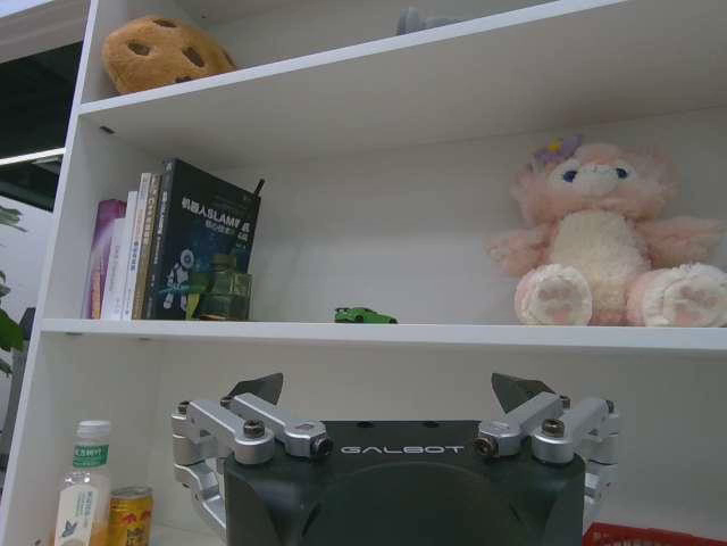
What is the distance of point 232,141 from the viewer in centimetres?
76.3

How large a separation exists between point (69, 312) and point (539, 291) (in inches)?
26.55

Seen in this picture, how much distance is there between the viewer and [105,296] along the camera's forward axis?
691 mm

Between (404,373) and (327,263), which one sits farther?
(327,263)

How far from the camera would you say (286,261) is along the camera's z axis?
793 millimetres

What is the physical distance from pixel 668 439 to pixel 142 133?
0.90 metres

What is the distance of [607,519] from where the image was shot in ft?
1.84

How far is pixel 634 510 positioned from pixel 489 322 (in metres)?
0.29

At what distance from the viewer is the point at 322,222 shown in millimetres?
780

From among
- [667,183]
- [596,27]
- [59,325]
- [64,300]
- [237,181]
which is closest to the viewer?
[596,27]

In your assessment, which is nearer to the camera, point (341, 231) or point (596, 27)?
point (596, 27)

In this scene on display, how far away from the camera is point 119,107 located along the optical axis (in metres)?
0.68

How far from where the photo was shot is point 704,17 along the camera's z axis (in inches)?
17.86

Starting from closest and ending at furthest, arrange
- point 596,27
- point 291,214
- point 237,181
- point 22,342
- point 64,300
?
1. point 596,27
2. point 64,300
3. point 291,214
4. point 237,181
5. point 22,342

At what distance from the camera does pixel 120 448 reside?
765 mm

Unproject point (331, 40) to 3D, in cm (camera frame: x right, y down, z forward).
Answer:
(-5.8, -45.1, 84.2)

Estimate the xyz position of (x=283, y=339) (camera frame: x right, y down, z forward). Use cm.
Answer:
(-9.0, 7.0, 51.3)

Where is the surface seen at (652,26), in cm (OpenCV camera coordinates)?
(30.9, -26.7, 46.8)

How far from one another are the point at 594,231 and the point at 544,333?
17.4 centimetres

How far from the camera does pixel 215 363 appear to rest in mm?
806

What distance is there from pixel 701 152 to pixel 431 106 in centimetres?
37.2

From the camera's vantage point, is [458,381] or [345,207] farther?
[345,207]

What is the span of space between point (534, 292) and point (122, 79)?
2.244 feet
